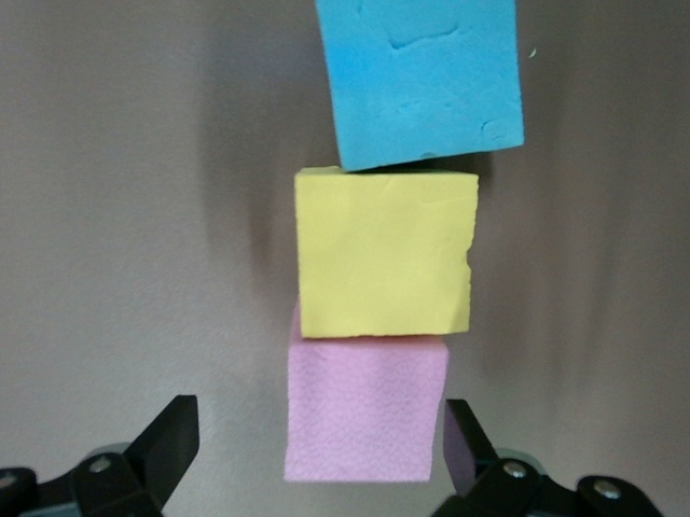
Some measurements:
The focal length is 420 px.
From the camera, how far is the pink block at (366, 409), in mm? 161 mm
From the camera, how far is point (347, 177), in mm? 140 mm
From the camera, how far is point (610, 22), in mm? 191 mm
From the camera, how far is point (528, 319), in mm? 226 mm
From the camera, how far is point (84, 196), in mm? 186 mm
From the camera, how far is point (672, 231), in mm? 221 mm
